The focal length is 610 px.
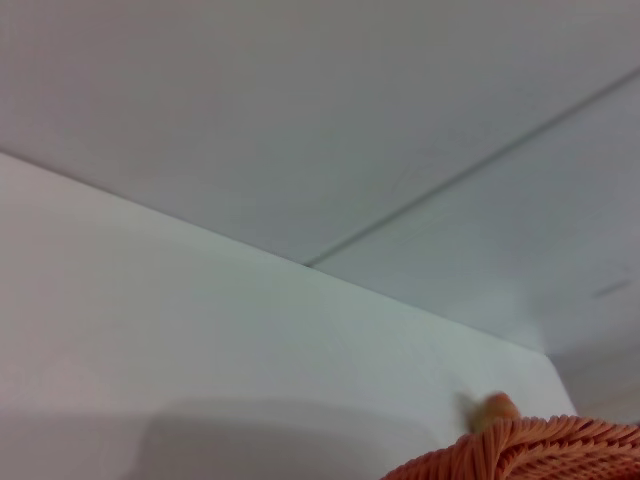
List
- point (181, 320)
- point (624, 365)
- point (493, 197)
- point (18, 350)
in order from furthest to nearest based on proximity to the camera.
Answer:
point (624, 365) > point (493, 197) > point (181, 320) > point (18, 350)

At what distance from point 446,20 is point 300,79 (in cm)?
7.0

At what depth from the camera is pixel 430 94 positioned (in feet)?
1.02

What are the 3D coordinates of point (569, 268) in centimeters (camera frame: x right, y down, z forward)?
(24.1, 2.4, 57.7)

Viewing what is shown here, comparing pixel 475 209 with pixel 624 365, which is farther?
pixel 624 365

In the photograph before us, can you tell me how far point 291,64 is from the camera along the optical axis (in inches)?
10.76

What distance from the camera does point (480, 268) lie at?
0.53 m

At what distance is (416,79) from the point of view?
300 millimetres

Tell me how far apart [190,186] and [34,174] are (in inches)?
3.07

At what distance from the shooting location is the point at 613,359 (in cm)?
96.1

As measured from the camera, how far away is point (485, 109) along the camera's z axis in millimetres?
333

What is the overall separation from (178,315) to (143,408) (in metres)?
0.06

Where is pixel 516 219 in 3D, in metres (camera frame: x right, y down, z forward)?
(0.152, -0.017, 0.458)

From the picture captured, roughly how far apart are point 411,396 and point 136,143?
0.969ft

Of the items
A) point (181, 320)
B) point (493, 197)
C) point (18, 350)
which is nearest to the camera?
point (18, 350)

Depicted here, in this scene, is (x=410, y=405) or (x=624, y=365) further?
(x=624, y=365)

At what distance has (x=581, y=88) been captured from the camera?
337 millimetres

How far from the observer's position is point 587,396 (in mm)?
1008

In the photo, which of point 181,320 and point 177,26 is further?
point 181,320

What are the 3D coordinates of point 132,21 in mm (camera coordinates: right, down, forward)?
(-70, -86, 238)

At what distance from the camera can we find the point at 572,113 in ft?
1.16

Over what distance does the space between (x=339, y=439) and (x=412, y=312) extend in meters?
0.21

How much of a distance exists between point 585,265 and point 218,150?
1.345 feet
